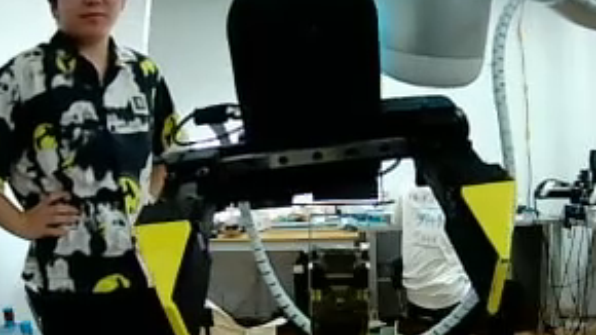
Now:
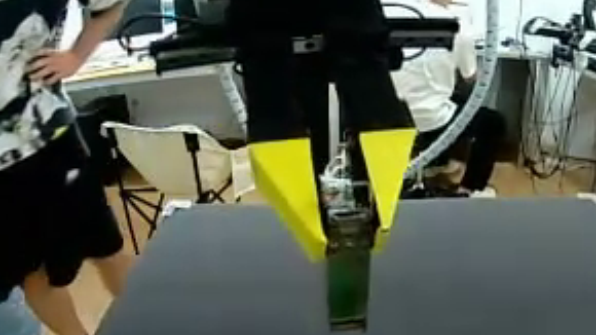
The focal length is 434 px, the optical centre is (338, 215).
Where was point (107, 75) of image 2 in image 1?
hidden
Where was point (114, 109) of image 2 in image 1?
hidden
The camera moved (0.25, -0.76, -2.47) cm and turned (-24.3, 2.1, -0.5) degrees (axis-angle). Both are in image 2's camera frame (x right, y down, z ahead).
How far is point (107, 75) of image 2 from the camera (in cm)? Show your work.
Match in image 1: hidden, so can't triangulate
Depth by eye: about 209.2 cm
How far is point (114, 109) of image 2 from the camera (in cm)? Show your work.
Match in image 1: hidden, so can't triangulate
Depth by eye: about 245.4 cm
